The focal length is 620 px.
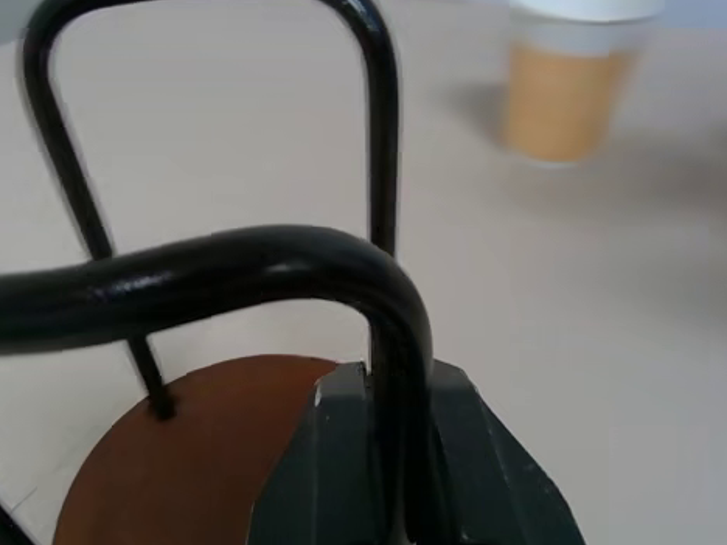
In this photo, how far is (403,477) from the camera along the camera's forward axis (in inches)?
2.93

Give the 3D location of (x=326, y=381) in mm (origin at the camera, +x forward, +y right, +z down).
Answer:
(82, -5, 15)

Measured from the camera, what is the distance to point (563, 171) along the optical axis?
0.367 m

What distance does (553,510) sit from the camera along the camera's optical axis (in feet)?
0.215

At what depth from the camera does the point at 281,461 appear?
69mm

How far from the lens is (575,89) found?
341mm

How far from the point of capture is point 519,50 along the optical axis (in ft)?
1.117

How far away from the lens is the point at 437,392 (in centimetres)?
7.8

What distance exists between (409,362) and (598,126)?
0.338 metres

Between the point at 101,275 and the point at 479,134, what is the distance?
371mm

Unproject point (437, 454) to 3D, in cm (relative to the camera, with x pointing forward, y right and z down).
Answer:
(7.0, 0.8, 2.1)

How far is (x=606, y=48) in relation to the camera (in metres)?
0.330

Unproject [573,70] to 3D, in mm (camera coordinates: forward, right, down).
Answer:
(333, 109, -105)

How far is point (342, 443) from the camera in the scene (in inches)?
2.74
